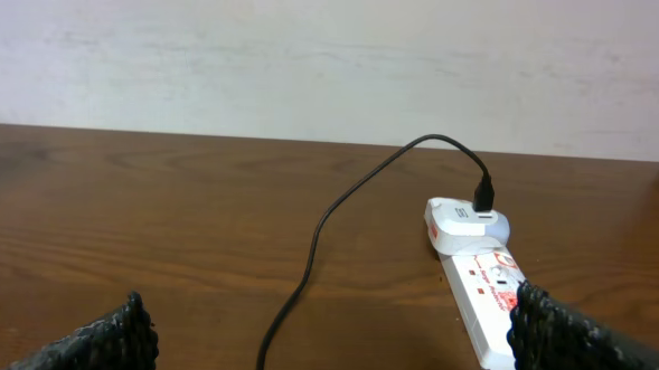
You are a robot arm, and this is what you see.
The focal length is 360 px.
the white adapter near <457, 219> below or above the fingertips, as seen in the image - above
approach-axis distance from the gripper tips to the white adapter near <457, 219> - 22.9 cm
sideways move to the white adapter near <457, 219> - 12.2 cm to the right
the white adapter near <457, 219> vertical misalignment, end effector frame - 8.6 cm down
